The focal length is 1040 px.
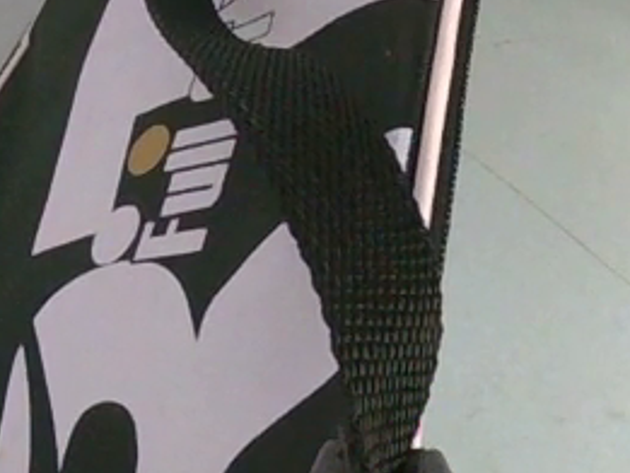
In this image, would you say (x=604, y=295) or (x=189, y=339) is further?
(x=604, y=295)

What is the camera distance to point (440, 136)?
155mm

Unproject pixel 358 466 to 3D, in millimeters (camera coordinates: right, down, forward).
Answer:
(5, 28, 125)

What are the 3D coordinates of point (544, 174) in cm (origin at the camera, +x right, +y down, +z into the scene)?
(7.0, -1.8, 31.3)

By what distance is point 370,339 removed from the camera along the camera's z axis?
12.3 cm

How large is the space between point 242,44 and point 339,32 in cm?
1.7

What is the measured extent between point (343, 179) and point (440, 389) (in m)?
0.16

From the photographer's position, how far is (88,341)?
0.19 m

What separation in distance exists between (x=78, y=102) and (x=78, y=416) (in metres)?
0.07

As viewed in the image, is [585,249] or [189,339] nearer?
[189,339]

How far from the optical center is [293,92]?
158mm

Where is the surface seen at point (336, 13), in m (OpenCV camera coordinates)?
(0.004, -0.038, 0.182)

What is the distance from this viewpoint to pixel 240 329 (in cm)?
16.3

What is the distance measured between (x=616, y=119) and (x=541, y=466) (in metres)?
0.11

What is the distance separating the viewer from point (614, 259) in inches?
12.01

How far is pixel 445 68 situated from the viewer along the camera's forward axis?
0.16m

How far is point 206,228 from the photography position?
17.9 centimetres

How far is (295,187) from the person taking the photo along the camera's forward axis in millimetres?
138

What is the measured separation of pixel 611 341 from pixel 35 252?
0.17 metres

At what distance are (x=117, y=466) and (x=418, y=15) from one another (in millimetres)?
89
